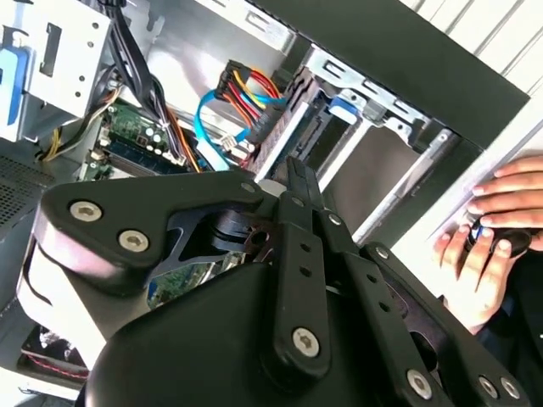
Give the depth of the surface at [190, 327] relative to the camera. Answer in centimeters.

Approximately 6 cm.

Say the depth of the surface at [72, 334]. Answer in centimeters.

Approximately 7 cm.

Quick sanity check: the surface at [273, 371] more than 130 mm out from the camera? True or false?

False

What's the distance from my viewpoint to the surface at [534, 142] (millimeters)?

Looks like 380 mm.

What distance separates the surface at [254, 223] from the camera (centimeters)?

The camera is 11 cm from the surface at [254, 223].

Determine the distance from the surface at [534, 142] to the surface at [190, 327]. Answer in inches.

roughly 18 in

